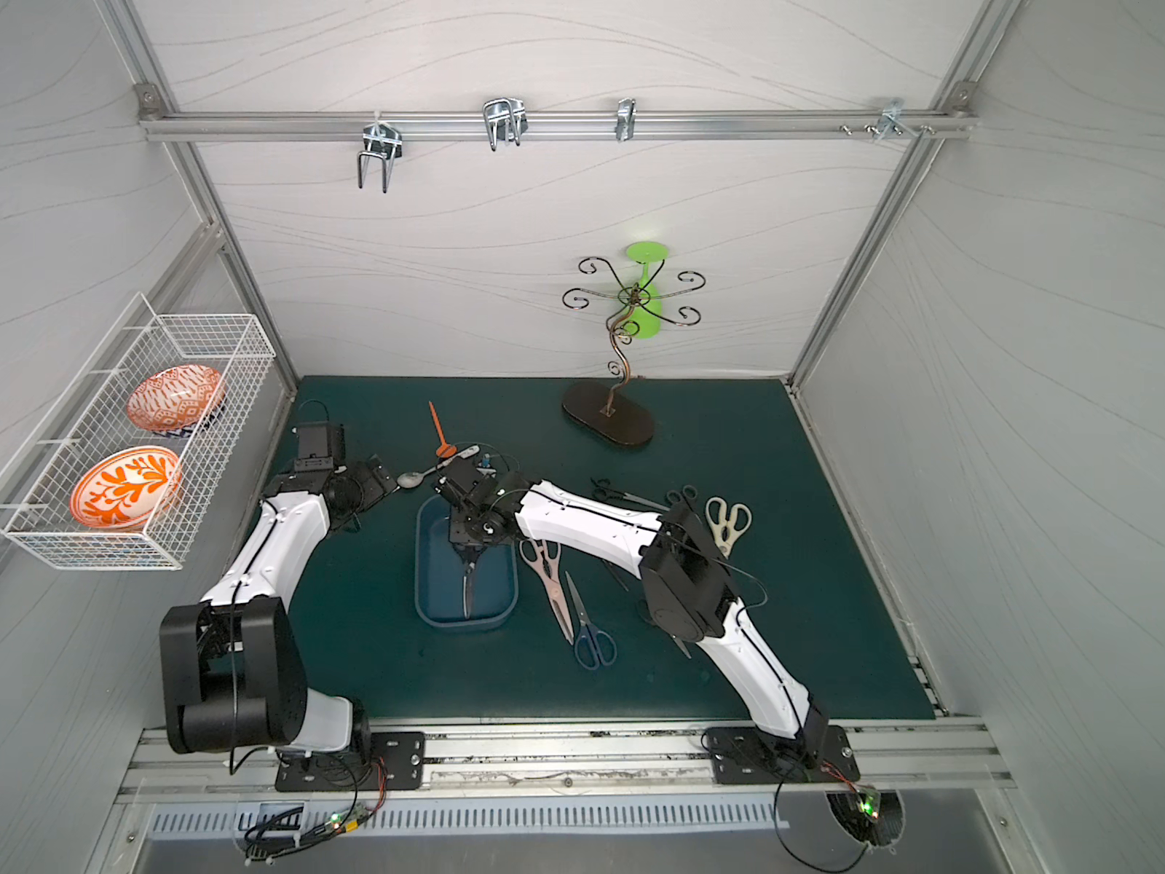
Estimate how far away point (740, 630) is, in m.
0.602
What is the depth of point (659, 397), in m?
1.177
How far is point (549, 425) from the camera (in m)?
1.149
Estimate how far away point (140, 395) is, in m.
0.704
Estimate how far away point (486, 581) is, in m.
0.916
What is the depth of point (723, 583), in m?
0.596
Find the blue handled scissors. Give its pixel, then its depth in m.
(595, 646), 0.849 m
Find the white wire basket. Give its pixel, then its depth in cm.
(125, 469), 64.6 cm
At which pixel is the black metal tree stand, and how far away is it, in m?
(617, 415), 1.151 m
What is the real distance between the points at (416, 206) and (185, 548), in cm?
66.2
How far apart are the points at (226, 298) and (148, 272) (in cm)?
19.5
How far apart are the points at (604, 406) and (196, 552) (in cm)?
79.6
